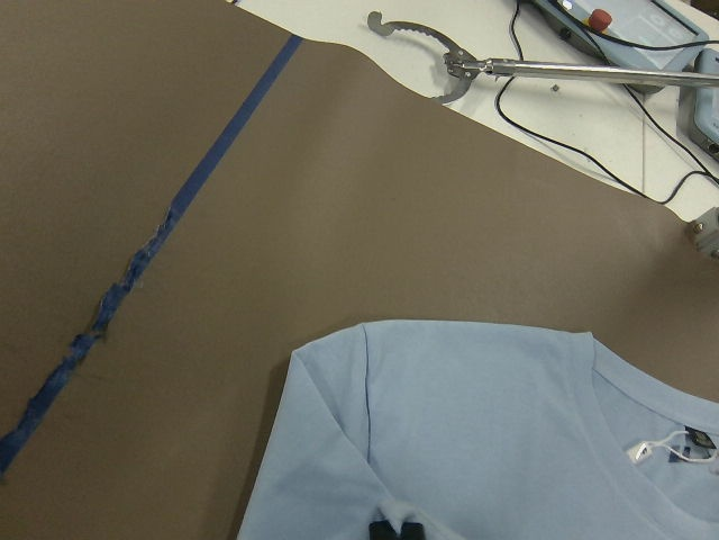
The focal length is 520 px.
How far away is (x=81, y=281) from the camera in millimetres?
277

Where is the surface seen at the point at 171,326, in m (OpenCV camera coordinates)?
(-0.101, 0.029, 0.279)

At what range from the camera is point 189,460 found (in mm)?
250

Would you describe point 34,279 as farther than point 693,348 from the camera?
No

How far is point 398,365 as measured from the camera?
306 millimetres

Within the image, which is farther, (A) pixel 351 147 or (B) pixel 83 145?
(A) pixel 351 147

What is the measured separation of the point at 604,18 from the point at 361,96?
487 millimetres

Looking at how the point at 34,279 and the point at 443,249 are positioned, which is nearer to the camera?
the point at 34,279

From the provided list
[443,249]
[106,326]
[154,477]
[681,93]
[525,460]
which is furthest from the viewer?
[681,93]

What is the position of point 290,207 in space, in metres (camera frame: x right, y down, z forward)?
(-0.045, -0.042, 0.339)

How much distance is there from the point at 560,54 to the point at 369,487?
669 mm

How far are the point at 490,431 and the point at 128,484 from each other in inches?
7.56

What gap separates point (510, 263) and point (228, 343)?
203 mm

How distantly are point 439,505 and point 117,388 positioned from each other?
17.4 cm

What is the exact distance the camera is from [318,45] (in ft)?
1.393

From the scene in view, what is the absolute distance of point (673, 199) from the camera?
63.5cm

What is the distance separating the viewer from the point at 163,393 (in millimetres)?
262

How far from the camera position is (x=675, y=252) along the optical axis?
0.425m

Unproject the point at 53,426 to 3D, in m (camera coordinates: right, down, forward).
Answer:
(-0.142, 0.071, 0.241)

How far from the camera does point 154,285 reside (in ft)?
0.944

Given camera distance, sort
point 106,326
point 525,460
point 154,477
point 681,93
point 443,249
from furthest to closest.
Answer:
1. point 681,93
2. point 443,249
3. point 525,460
4. point 106,326
5. point 154,477

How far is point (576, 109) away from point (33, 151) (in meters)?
0.609

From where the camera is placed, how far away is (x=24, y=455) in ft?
0.761
